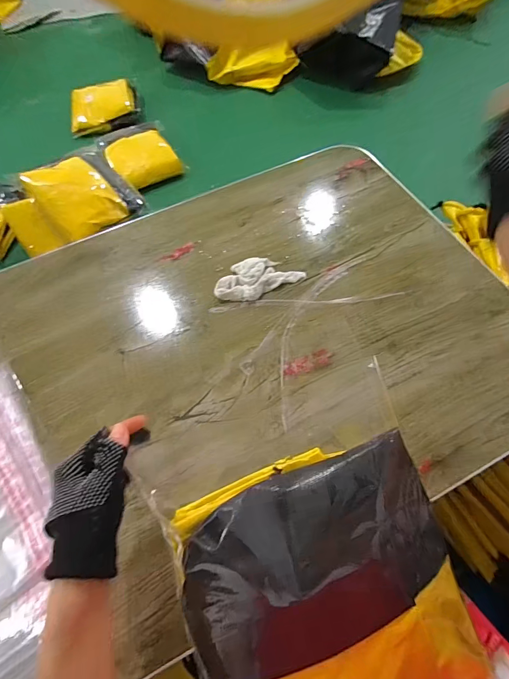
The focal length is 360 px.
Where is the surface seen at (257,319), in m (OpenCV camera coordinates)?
(0.005, -0.030, 0.533)

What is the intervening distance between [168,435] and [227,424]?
0.08 metres

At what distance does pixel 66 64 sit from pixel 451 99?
6.026ft

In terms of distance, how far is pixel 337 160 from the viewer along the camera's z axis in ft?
2.28

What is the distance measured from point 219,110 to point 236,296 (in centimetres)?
137.5

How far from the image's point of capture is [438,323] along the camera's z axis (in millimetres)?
523

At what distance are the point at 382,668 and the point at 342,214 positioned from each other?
592mm

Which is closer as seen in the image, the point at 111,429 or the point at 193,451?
the point at 111,429

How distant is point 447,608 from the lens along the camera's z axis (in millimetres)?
340

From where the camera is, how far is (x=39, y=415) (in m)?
0.47

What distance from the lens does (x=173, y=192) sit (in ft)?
4.32

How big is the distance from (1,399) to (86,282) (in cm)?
21.3

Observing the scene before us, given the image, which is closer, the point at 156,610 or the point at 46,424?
the point at 156,610

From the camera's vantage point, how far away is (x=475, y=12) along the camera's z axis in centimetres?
191.5

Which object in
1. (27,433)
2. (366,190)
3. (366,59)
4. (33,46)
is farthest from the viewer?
(33,46)

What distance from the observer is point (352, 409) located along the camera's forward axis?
0.45 m

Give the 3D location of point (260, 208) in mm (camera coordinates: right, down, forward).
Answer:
(11, -230, 633)

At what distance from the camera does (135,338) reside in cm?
52.7

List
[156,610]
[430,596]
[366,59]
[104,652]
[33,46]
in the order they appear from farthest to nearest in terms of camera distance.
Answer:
[33,46] → [366,59] → [156,610] → [430,596] → [104,652]

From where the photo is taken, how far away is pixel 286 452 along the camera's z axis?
1.444 ft

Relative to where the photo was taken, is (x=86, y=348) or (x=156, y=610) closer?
(x=156, y=610)

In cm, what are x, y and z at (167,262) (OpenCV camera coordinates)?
(-14.5, -12.7, 59.4)

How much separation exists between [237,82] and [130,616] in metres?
1.96
